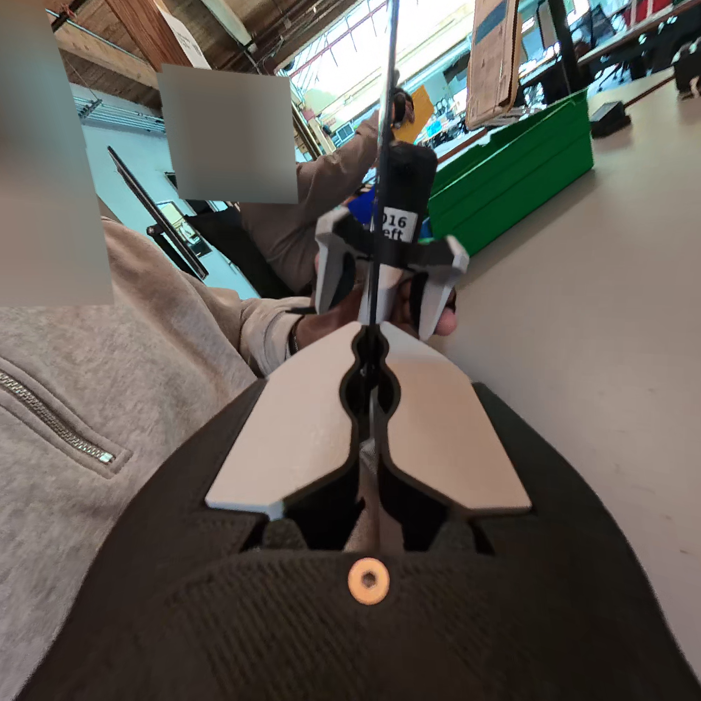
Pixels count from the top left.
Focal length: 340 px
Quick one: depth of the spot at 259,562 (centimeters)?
5.4 cm.
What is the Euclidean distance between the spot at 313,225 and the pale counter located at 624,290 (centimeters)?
approx 99.9 cm
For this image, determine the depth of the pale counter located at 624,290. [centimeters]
I'd estimate 24.7 cm.
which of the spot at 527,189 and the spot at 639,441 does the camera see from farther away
I think the spot at 527,189.
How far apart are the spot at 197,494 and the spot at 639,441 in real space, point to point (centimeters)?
My estimate is 19.6 cm.
